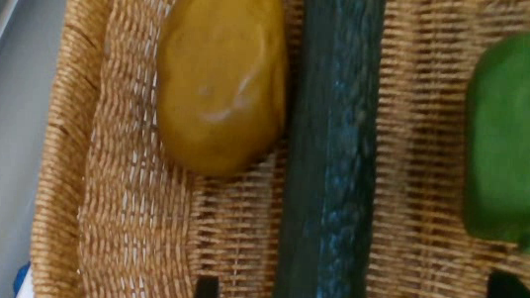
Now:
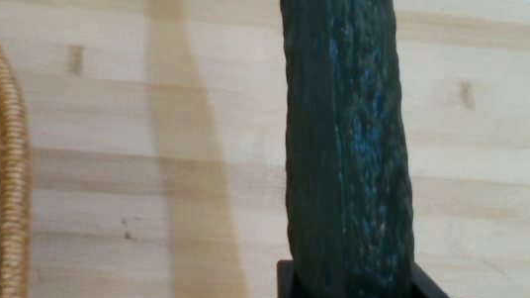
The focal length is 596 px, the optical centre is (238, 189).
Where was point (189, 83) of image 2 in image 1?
out of view
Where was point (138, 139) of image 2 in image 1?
out of view
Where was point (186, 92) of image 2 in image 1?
out of view
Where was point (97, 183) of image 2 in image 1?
out of view
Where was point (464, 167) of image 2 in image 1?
out of view
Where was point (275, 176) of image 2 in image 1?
out of view
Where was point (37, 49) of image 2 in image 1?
out of view
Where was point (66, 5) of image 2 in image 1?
out of view
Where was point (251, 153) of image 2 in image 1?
out of view
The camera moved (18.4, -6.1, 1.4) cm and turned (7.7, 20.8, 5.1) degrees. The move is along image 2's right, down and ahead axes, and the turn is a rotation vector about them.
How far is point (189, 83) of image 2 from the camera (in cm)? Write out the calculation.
In image 1: out of view, so can't triangulate
Depth by eye: about 38.3 cm
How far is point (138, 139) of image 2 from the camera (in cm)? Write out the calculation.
In image 1: out of view, so can't triangulate
Depth by eye: about 36.4 cm
